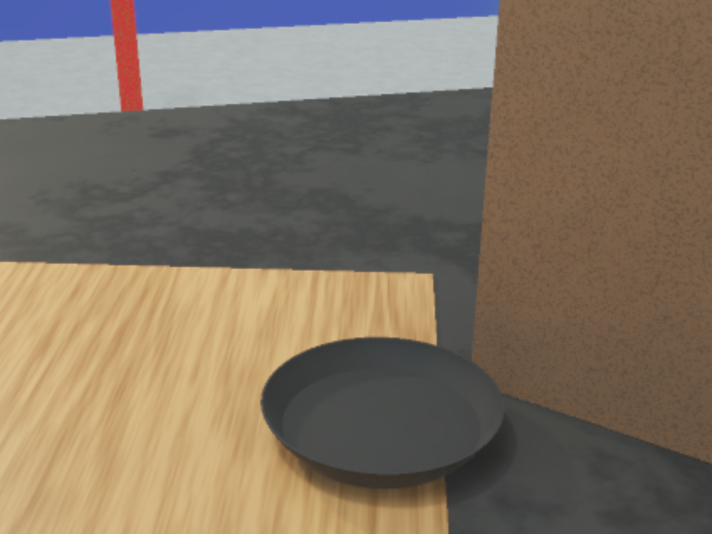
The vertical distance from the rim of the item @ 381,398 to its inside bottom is 0.5 inches.
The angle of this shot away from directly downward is 63 deg.
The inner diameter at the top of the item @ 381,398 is 3.9 inches.
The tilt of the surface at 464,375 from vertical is 34 deg.
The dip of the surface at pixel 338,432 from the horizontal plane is 0 deg.
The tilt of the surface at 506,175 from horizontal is 90 deg.
